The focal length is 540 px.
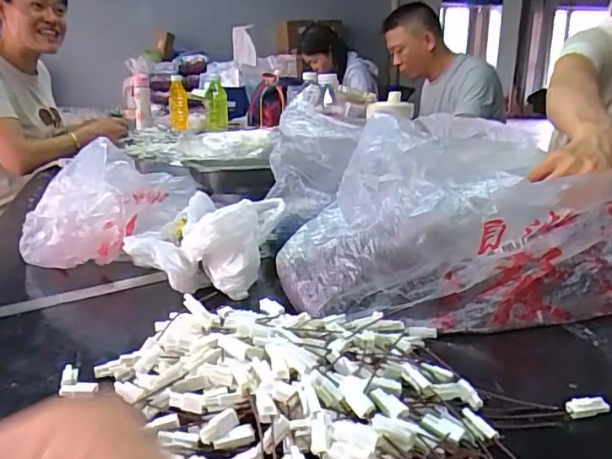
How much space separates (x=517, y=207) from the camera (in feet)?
1.65

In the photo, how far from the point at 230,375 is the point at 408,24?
1805 mm

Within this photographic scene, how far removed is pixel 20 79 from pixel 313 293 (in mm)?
1657

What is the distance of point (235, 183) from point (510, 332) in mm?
523

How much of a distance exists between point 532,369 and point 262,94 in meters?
1.65

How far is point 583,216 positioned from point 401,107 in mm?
399

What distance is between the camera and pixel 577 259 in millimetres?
545

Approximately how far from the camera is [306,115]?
2.255 ft

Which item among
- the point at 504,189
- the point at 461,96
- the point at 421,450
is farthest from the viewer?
the point at 461,96

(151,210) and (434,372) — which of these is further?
(151,210)

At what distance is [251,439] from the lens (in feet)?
1.13

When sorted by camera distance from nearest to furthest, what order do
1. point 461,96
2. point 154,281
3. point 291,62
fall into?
point 154,281 → point 461,96 → point 291,62

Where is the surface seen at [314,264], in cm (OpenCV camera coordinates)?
(0.8, 3.4, 53.1)

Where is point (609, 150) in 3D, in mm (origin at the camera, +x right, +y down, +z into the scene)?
(335, -87, 604)

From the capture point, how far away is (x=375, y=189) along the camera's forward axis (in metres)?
0.53

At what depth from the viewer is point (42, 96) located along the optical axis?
177.6 cm

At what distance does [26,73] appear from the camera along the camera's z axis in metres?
1.78

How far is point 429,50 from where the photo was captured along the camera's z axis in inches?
80.53

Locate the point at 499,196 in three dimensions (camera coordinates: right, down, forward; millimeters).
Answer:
(174, -30, 490)

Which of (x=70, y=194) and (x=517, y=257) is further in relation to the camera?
(x=70, y=194)

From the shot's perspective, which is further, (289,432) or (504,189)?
(504,189)

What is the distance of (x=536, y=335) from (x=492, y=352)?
4.7 centimetres

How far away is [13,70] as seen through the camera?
175.4 cm
